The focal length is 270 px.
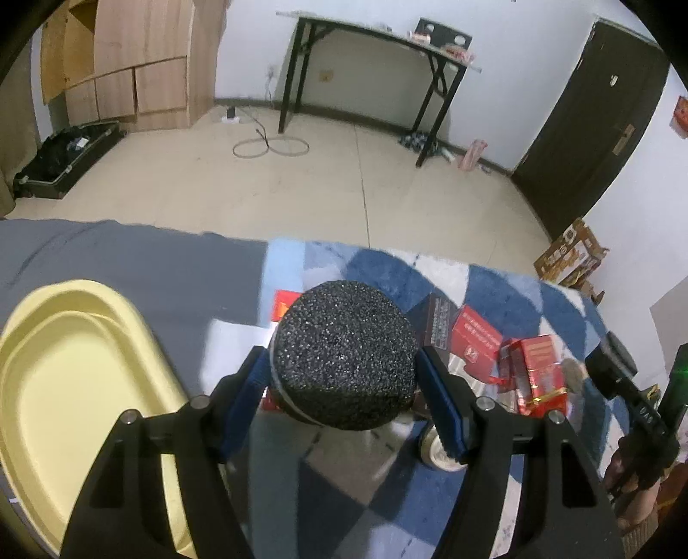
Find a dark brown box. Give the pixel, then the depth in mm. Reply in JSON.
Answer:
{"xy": [438, 322], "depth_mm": 177}

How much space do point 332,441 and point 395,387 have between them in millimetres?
109

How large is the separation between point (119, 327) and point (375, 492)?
0.239 metres

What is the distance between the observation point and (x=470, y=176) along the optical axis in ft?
5.654

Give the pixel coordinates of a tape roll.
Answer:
(438, 442)

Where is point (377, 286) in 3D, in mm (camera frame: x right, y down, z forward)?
(34, 3, 252)

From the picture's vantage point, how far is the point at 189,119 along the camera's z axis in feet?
3.862

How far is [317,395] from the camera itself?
0.099m

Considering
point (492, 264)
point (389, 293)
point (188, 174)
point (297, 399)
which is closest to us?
point (297, 399)

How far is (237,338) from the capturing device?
199 mm

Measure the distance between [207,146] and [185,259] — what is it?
1.309 metres

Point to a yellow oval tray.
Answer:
(72, 387)

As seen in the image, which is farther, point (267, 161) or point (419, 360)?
point (267, 161)

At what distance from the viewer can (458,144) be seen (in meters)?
1.859

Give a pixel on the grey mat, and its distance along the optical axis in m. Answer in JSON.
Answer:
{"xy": [129, 258], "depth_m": 0.207}

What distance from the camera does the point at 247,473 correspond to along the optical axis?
14.7 centimetres

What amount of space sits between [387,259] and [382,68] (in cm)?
184.2

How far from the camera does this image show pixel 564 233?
1.079m

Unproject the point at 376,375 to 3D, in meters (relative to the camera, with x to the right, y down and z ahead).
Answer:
(0.014, 0.038, 0.103)

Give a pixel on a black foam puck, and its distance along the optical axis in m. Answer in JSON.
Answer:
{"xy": [344, 357], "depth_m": 0.105}

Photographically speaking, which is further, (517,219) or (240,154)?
(517,219)

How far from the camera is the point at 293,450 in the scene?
16.4 cm
